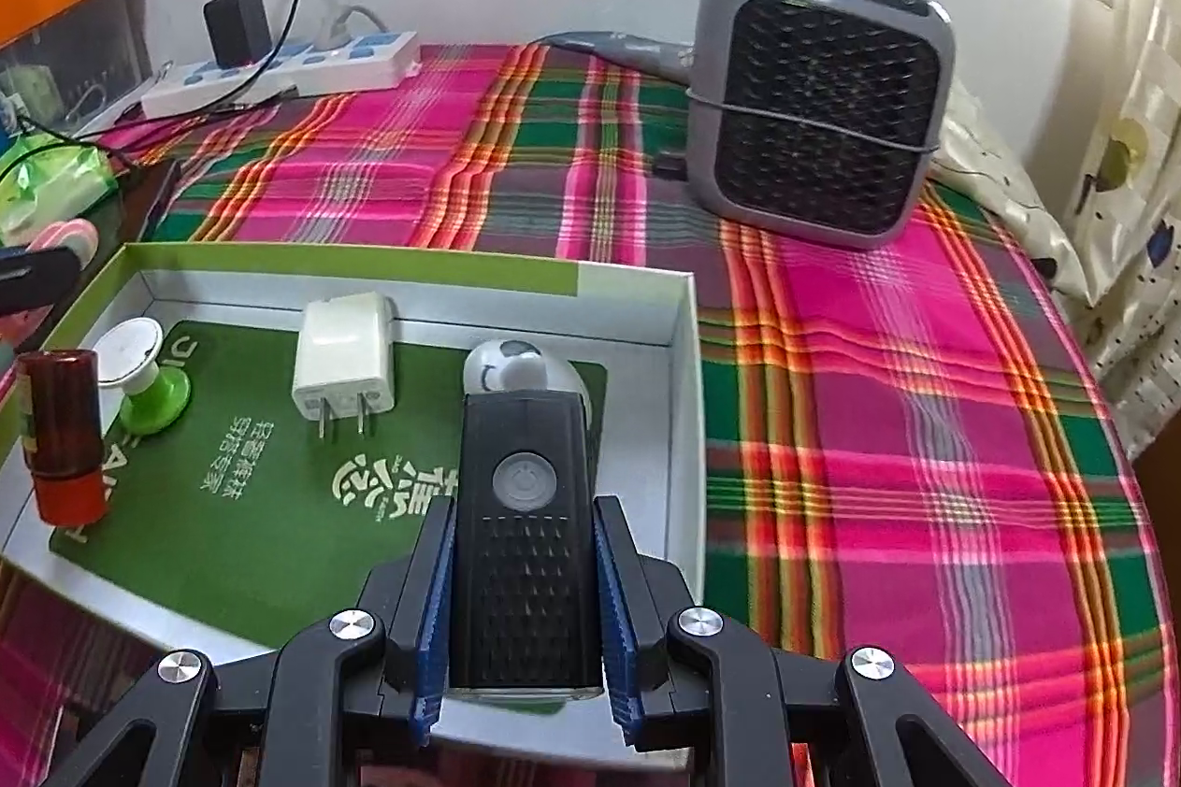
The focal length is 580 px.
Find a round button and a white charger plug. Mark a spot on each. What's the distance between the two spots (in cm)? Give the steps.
Round button: pixel (524, 478), depth ≈ 11.3 cm
White charger plug: pixel (342, 368), depth ≈ 17.7 cm
Offset in the image plane ≈ 6.1 cm
Depth offset = 17.7 − 11.3 = 6.4 cm
Straight-line distance = √(offset in the image plane² + depth offset²) = √(6.1² + 6.4²) = 8.8 cm
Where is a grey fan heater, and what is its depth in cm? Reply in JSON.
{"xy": [820, 64], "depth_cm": 18.3}
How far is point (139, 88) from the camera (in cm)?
50.4
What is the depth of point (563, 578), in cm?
10.0
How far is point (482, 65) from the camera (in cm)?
41.0
